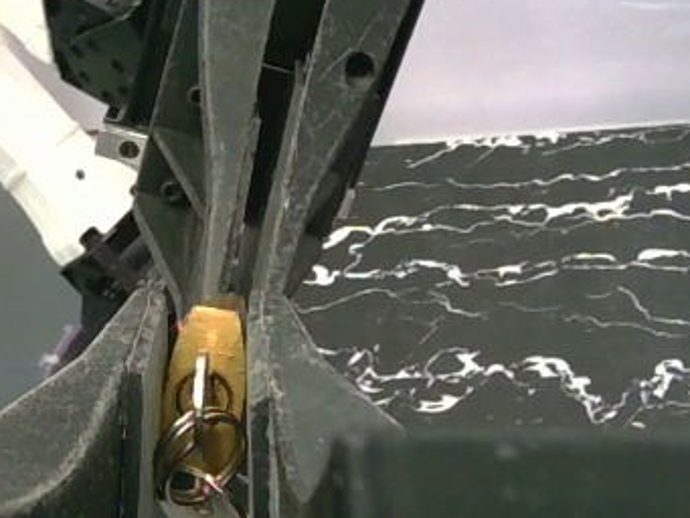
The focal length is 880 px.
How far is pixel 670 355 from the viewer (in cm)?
58.1

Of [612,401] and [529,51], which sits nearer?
[612,401]

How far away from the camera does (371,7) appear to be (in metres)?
0.22

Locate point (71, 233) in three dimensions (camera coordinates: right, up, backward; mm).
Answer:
(-167, 15, -521)

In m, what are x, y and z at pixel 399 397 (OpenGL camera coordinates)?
(0.034, -0.090, -0.590)

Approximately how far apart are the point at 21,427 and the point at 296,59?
152mm

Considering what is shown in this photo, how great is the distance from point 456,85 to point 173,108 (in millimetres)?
596

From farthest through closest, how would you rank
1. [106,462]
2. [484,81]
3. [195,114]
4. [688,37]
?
1. [484,81]
2. [688,37]
3. [195,114]
4. [106,462]

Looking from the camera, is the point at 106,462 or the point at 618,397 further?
the point at 618,397

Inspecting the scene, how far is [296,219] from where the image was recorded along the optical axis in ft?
0.67

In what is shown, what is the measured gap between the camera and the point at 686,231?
65.4 centimetres

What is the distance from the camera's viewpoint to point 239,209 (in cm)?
20.0

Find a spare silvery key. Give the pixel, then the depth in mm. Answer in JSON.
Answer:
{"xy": [205, 508], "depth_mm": 129}

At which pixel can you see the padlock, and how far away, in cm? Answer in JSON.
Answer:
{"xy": [207, 338], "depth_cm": 13.3}

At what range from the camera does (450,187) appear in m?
0.73

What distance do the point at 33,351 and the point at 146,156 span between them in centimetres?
48.9

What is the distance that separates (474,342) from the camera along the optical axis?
0.61 m

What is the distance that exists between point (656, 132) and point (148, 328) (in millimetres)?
686

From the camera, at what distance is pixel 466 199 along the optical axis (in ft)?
2.36
